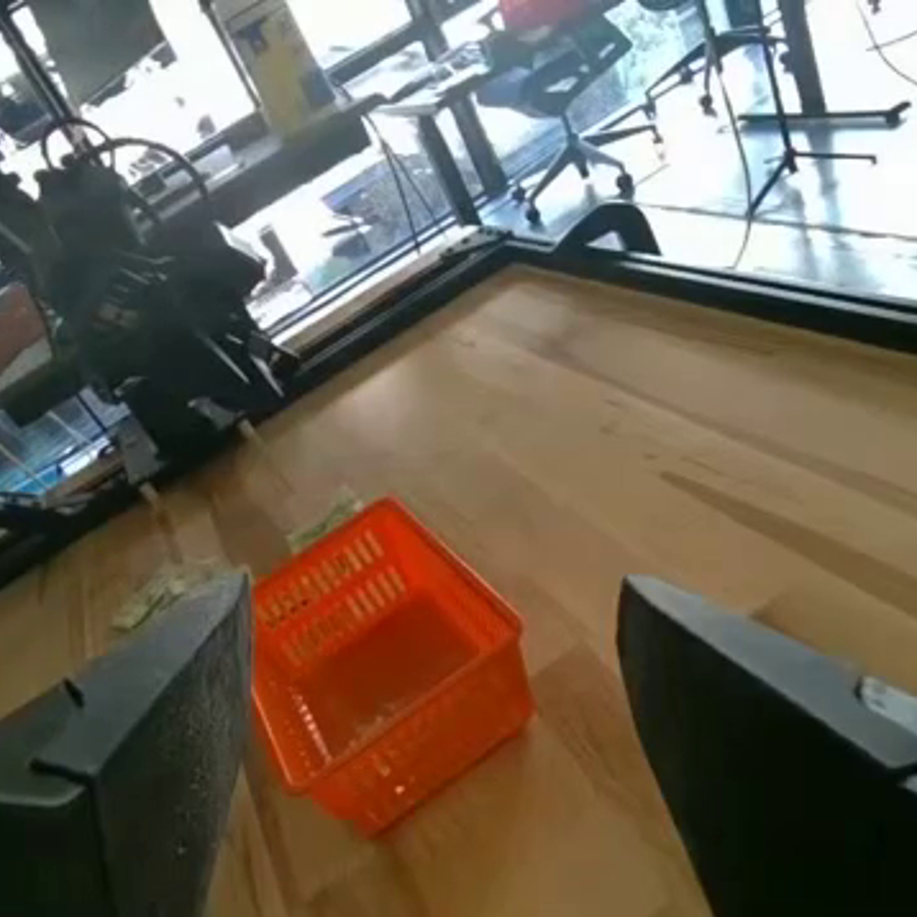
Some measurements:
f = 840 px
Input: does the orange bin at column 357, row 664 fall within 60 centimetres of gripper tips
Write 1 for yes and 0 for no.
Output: 1
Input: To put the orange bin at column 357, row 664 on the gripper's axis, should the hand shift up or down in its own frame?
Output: down
